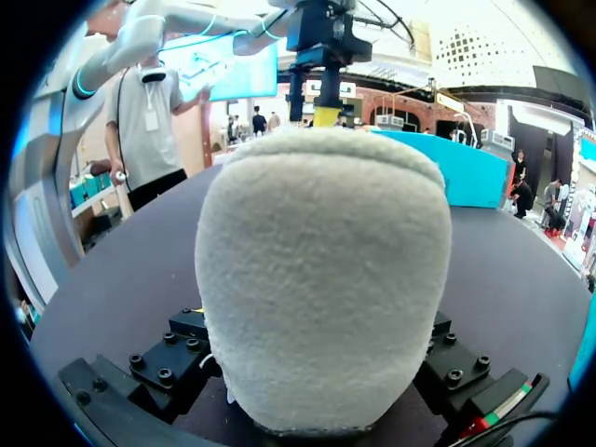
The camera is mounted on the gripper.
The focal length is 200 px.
[request] which is nearer, pixel (193, 184) or pixel (228, 128)
[reply] Pixel (193, 184).
[request] For the log: distance between pixel (193, 184) and pixel (426, 86)?
[reply] About 6.88m.
[request] Looking at this photo, is pixel (164, 127) farther from the camera than pixel (426, 86)?
[reply] no
[request] i need the depth for pixel (393, 104)
[reply] I'd estimate 4.73m.
[request] i need the depth for pixel (148, 215)
[reply] Looks like 0.31m.
[request] From this vantage point, how far off is pixel (390, 96)?
[reply] Close to 4.66m.
[request] Kindly provide the distance between pixel (148, 215) and pixel (228, 128).
[reply] approx 4.33m
[request] Find the distance between pixel (393, 104) and pixel (164, 127).
[reply] ~6.13m
